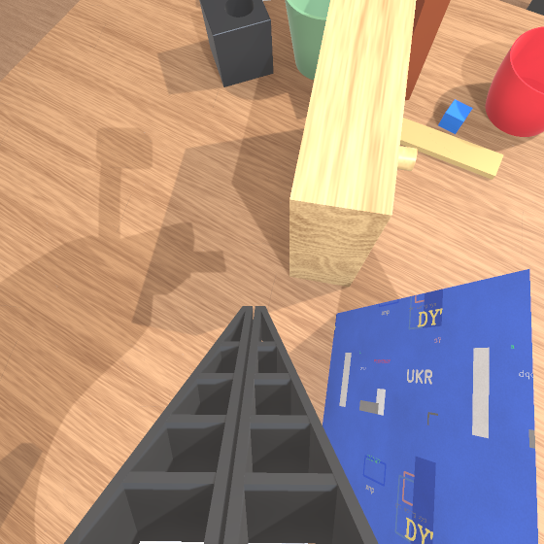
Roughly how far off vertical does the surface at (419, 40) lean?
0°.
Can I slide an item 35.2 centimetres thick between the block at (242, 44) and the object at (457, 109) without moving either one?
Nope.
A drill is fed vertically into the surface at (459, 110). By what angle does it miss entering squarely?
0°.
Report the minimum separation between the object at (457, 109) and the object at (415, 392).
20.9 centimetres.
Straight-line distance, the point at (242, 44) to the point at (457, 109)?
22.5 centimetres.
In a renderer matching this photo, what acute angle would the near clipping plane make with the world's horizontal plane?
18°.
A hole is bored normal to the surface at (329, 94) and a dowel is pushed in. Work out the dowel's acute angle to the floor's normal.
0°.
